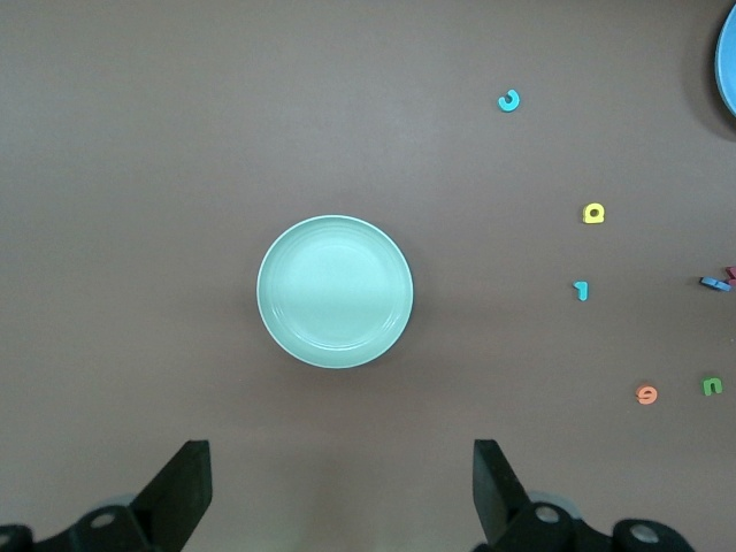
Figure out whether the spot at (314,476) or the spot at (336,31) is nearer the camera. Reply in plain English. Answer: Looking at the spot at (336,31) and the spot at (314,476), what sits nearer the lens is the spot at (336,31).
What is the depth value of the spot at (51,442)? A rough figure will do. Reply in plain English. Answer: The camera's distance to the spot at (51,442) comes out to 63 centimetres.
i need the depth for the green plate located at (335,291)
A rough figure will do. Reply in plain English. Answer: From the lens, the green plate located at (335,291) is about 58 centimetres away.
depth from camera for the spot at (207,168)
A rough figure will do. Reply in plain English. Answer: Along the camera's viewing axis, the spot at (207,168) is 56 centimetres out.
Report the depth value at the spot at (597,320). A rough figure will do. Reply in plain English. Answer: From where the picture was taken, the spot at (597,320) is about 59 centimetres away.
